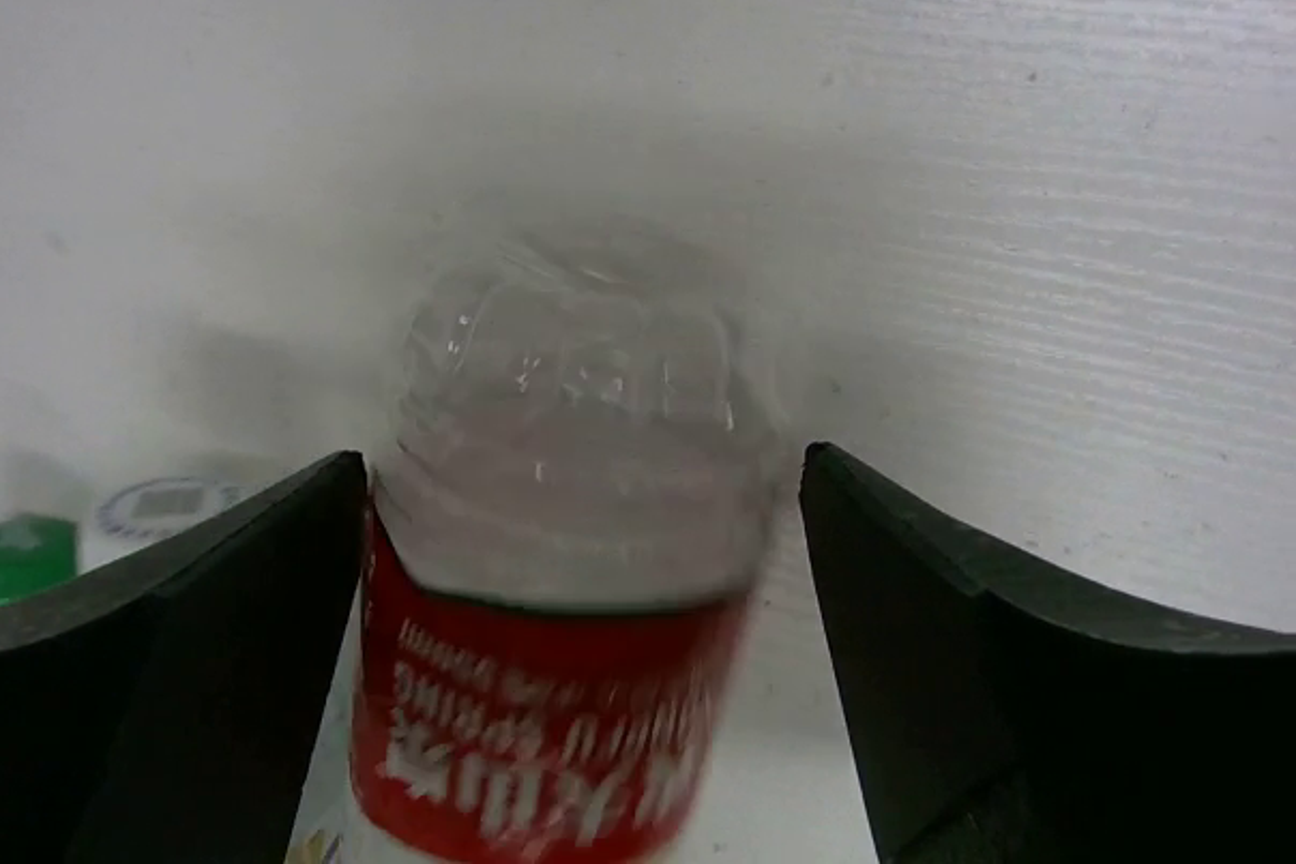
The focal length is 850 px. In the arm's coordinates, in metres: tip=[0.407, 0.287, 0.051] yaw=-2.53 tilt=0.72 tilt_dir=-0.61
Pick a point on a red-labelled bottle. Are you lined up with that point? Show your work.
Red-labelled bottle: at (556, 629)
Spot straight below the gripper: (583, 465)
Gap right in the picture: about 0.009 m (measured in the arm's xy plane; from this camera angle, the point appears left of the landing spot)
Gap up in the picture: about -0.009 m
Picture right, in the arm's axes = (cos(yaw), sin(yaw)) = (cos(-2.53), sin(-2.53)) = (-0.819, -0.574)
Picture up, in the arm's axes = (-sin(yaw), cos(yaw)) = (0.574, -0.819)
Move = gap right * picture right + gap up * picture up = 0.009 * (-0.819, -0.574) + (-0.009) * (0.574, -0.819) = (-0.013, 0.002) m
Target = tip + move = (0.407, 0.287) + (-0.013, 0.002) = (0.394, 0.289) m
Distance to move = sqrt((-0.013)^2 + 0.002^2) = 0.013 m
Lined up (within 0.02 m)? 0.013 < 0.02, so yes
